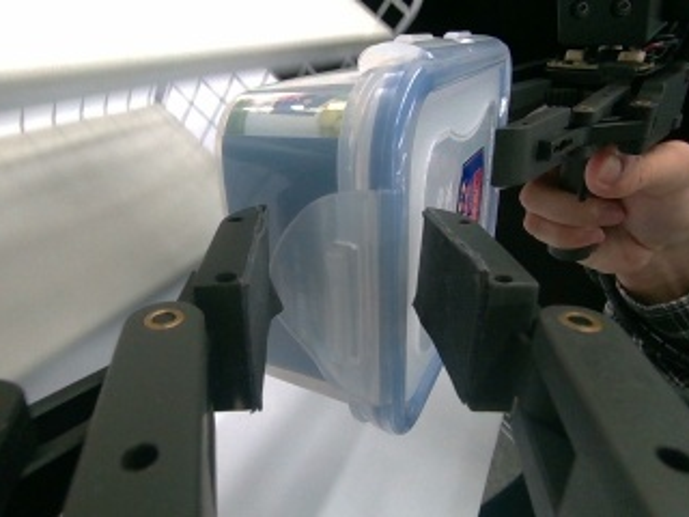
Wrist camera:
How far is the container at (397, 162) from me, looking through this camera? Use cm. 11.1 centimeters
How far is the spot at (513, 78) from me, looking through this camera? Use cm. 25.6 centimeters
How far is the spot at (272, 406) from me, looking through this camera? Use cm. 32.6 centimeters
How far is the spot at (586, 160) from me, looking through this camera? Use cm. 23.3 centimeters
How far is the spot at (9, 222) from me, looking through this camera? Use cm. 27.6 centimeters
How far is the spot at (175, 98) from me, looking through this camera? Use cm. 45.1 centimeters
